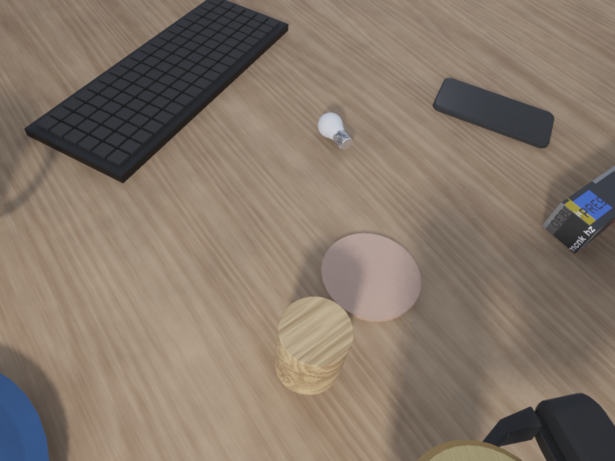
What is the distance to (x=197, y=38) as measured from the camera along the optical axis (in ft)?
2.119

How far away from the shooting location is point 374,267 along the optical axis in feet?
1.539

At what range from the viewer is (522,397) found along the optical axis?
1.345 ft

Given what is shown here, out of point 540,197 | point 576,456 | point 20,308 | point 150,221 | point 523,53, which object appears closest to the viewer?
point 576,456

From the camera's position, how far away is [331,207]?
0.515 m

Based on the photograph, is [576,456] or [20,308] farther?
[20,308]

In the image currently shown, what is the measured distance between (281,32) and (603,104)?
18.38 inches

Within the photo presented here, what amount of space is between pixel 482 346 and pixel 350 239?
0.517ft

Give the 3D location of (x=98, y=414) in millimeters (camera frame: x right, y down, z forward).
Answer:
(-159, 140, 367)

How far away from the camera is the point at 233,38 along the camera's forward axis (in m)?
0.658

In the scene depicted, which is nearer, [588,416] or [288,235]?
[588,416]

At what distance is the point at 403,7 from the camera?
78.9cm

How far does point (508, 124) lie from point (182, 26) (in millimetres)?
454

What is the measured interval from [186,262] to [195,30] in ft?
1.200

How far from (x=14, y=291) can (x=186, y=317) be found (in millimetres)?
151

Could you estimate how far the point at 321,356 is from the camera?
34.7 cm

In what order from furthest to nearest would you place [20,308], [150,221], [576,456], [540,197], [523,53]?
1. [523,53]
2. [540,197]
3. [150,221]
4. [20,308]
5. [576,456]

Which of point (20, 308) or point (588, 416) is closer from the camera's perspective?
point (588, 416)

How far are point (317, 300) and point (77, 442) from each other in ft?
0.670

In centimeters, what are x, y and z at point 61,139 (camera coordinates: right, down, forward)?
(-26.2, -9.7, 51.4)

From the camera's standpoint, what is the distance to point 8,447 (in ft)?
1.105

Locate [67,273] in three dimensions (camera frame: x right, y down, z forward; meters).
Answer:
(-0.217, 0.038, 0.435)

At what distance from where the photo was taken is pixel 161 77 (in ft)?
1.949
